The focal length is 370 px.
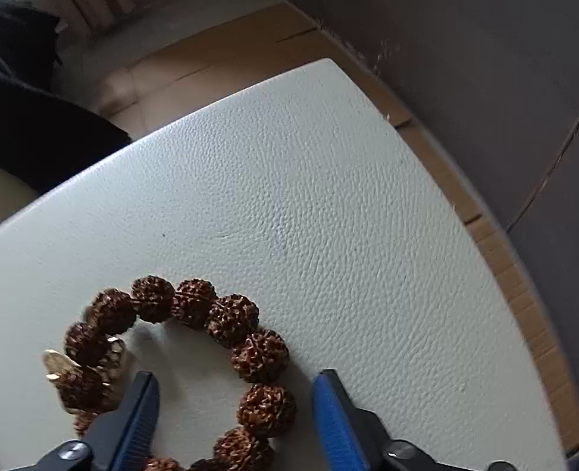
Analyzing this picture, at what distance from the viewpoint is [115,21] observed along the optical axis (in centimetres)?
112.6

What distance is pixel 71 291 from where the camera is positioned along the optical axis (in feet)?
0.491

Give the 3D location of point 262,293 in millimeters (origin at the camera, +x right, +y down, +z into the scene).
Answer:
(-10, 22, 136)

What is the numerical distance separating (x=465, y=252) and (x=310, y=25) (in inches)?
40.39

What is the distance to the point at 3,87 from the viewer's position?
479 mm

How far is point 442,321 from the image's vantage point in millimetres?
121

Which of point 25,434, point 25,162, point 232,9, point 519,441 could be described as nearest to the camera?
point 519,441

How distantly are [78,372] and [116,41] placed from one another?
1.368 meters

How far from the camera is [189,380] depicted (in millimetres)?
125

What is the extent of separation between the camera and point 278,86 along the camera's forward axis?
18.6cm

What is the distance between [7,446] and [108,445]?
11.8 cm

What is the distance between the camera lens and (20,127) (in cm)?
52.3

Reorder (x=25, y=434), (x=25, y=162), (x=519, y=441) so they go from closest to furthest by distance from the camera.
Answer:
(x=519, y=441), (x=25, y=434), (x=25, y=162)

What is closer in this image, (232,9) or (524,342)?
(524,342)

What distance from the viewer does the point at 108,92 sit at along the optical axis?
95.3 cm

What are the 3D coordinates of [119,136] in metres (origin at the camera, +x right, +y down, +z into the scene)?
(-0.396, -0.252, 0.795)

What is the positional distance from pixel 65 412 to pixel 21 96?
2.165 ft

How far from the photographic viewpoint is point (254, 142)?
0.170 m

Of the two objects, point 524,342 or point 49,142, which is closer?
point 524,342

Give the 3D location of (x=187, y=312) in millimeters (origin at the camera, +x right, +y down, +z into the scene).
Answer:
(-37, 28, 127)

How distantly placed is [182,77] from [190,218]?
90.2cm

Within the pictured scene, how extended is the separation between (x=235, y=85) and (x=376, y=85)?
33.8 centimetres

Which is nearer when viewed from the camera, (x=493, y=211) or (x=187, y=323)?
(x=187, y=323)
